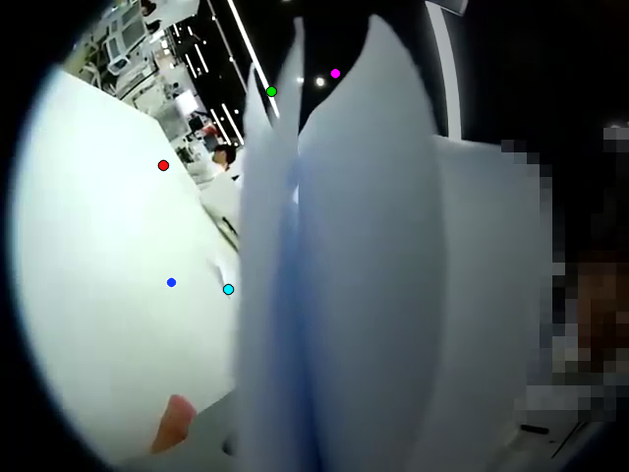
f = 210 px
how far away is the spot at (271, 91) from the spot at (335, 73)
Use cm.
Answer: 167.2 cm.
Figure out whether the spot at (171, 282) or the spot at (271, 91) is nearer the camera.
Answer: The spot at (171, 282).
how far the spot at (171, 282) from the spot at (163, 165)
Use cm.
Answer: 39.9 cm.
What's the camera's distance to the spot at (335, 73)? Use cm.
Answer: 218.0 cm.
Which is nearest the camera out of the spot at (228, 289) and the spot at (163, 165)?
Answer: The spot at (228, 289).
